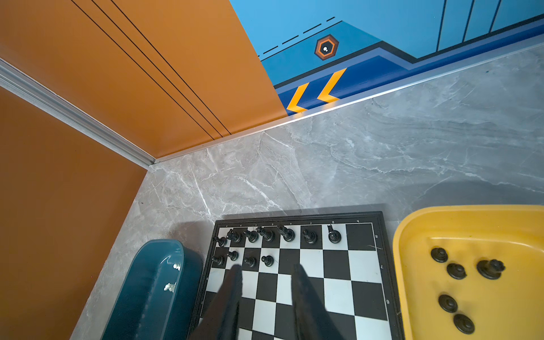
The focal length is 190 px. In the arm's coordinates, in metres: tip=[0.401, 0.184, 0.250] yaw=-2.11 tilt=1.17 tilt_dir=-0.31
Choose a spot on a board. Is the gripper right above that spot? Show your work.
Board: at (350, 269)
Where the gripper would land: (343, 299)
Error right in the picture ≈ 0.017 m
Error up in the picture ≈ 0.030 m
Picture right, in the arm's axes = (cos(yaw), sin(yaw)) = (cos(-2.11), sin(-2.11)) = (-0.513, -0.858)
Picture up, in the arm's axes = (-sin(yaw), cos(yaw)) = (0.858, -0.513)
Move = error right * picture right + error up * picture up = 0.017 * (-0.513, -0.858) + 0.030 * (0.858, -0.513) = (0.017, -0.030) m
New position = tip + move = (0.401, 0.184) + (0.017, -0.030) = (0.418, 0.154) m
Distance to move = sqrt(0.017^2 + (-0.030)^2) = 0.034 m
Lined up (within 0.02 m)? 0.034 >= 0.02, so no
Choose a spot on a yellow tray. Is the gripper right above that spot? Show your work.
Yellow tray: at (478, 233)
Where the gripper would land: (343, 299)
Error right in the picture ≈ 0.164 m
Error up in the picture ≈ 0.053 m
Picture right, in the arm's axes = (cos(yaw), sin(yaw)) = (cos(-2.11), sin(-2.11)) = (-0.513, -0.858)
Picture up, in the arm's axes = (-sin(yaw), cos(yaw)) = (0.858, -0.513)
Move = error right * picture right + error up * picture up = 0.164 * (-0.513, -0.858) + 0.053 * (0.858, -0.513) = (-0.039, -0.168) m
New position = tip + move = (0.401, 0.184) + (-0.039, -0.168) = (0.362, 0.016) m
Distance to move = sqrt((-0.039)^2 + (-0.168)^2) = 0.172 m
Lined up (within 0.02 m)? 0.172 >= 0.02, so no
